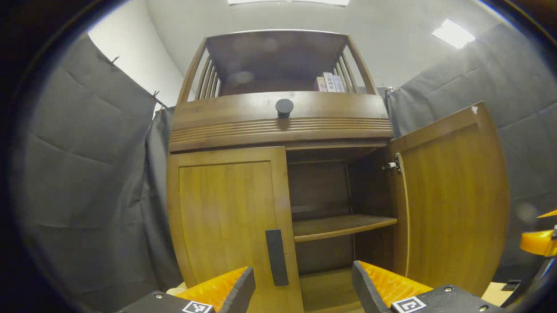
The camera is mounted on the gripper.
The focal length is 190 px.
Prompt: Let me know whether the wooden shoe cabinet at column 279, row 125 is farther from the camera than 0.8 meters. Return a boolean.
Response: False

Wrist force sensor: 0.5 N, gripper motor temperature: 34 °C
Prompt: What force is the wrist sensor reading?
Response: 0.5 N

Prompt: distance the dark vertical handle at column 276, row 256 and the wooden shoe cabinet at column 279, row 125
Report lengths in metres. Round it.
Response: 0.35

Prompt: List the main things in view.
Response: wooden cabinet, grey curtains, ceiling lights, books, gripper fingers

Prompt: How far into the scene is pixel column 245, row 182, counting from the camera? Report lengths in metres. Round it.
Response: 0.42

Prompt: How far away from the viewer does pixel column 371, row 249 sit? Report lengths in metres. Round it.
Response: 0.55

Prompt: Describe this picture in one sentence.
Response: A gripper with orange fingertips is in front of a tall wooden cabinet whose right door is open, with grey curtains on both sides.

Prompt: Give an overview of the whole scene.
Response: A wooden cabinet stands in a space with dark grey curtains on either side and bright lights overhead. Its left door is closed and its right door is swung open, showing shelves that look empty. Some book-like items sit on the open top section, and gripper fingers with orange tips show at the bottom.

